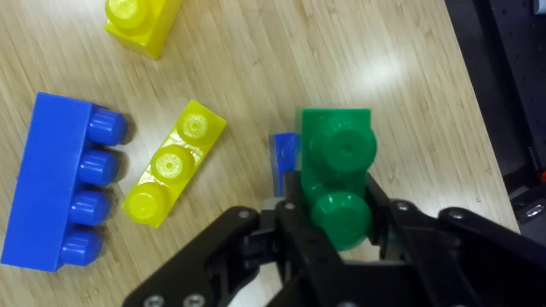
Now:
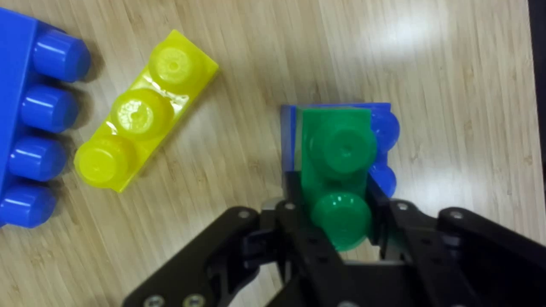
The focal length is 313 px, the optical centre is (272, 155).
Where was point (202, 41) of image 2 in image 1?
[211, 104]
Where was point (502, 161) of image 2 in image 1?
[467, 173]
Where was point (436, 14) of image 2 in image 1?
[390, 65]
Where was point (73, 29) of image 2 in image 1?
[113, 105]
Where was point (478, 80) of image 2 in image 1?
[433, 110]
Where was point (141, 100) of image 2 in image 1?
[172, 153]
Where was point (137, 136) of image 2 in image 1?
[171, 180]
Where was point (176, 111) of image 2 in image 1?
[197, 159]
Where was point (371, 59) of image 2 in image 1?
[344, 104]
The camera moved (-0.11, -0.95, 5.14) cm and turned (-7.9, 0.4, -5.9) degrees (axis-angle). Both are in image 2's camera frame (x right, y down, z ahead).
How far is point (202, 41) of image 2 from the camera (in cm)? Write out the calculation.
Same point in image 1: (211, 104)
Lens distortion: small
Without the rotation = (211, 104) rotated by (7.9, -0.4, 5.9) degrees = (215, 52)
Shift in x = 215 - 202 = 13 px
Pixels from centre = 215 - 272 = -57 px
Depth = (focal length * move right - pixels from centre * move ahead) / shift = (313 * (-0.11) - (-57) * 5.14) / 13 = (-34.43 - (-292.98)) / 13 = 258.55 / 13 = 19.9 cm
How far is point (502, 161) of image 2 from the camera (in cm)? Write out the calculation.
Same point in image 1: (467, 173)
Lens distortion: small
Without the rotation = (467, 173) rotated by (7.9, -0.4, 5.9) degrees = (463, 150)
Shift in x = 463 - 502 = -39 px
Pixels from centre = 463 - 272 = 191 px
Depth = (focal length * move right - pixels from centre * move ahead) / shift = (313 * (-0.11) - 191 * 5.14) / (-39) = (-34.43 - 981.74) / (-39) = -1016.17 / (-39) = 26.1 cm
